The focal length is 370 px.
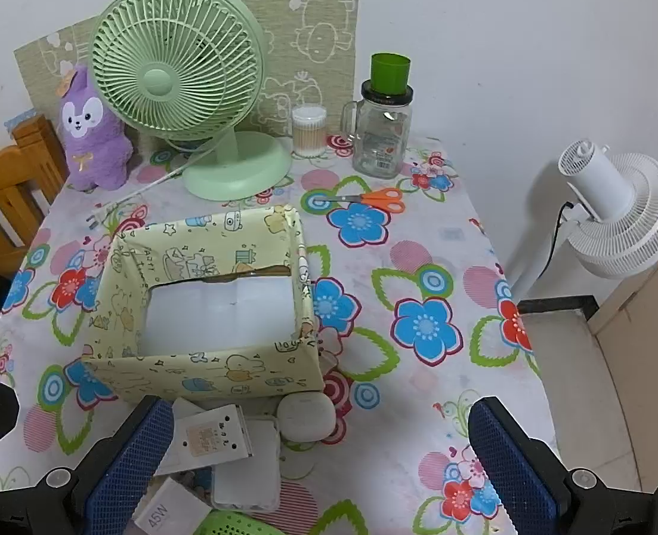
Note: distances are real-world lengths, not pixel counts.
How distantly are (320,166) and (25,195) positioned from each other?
650 mm

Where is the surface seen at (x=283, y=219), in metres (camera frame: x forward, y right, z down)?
(0.361, -0.045, -0.048)

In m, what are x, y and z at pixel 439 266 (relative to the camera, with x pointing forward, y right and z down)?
(0.442, 0.137, -0.002)

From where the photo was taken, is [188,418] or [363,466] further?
[363,466]

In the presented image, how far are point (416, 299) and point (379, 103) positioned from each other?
26.1 cm

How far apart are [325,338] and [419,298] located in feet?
0.39

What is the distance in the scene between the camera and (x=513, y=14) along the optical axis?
0.46m

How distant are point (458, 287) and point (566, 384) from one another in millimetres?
1042

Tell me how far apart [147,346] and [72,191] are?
1.327 feet

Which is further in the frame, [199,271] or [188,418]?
[199,271]

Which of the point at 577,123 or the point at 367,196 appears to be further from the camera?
the point at 577,123

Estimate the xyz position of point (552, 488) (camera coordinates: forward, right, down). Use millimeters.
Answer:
(59, 50, 47)

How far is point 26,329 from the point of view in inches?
14.40

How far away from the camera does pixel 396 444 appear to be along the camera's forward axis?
1.005ft

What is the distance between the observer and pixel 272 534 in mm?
245

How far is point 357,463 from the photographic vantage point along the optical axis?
295mm

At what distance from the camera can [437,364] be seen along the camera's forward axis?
14.13 inches

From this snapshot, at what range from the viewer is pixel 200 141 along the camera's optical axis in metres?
0.62

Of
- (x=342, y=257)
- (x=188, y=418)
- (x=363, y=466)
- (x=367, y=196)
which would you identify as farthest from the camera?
(x=367, y=196)

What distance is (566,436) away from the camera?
96.4 centimetres

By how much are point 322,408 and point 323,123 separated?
0.42m

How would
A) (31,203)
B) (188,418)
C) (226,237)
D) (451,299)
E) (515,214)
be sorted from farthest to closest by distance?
1. (515,214)
2. (31,203)
3. (451,299)
4. (226,237)
5. (188,418)

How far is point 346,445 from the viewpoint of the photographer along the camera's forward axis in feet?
1.00
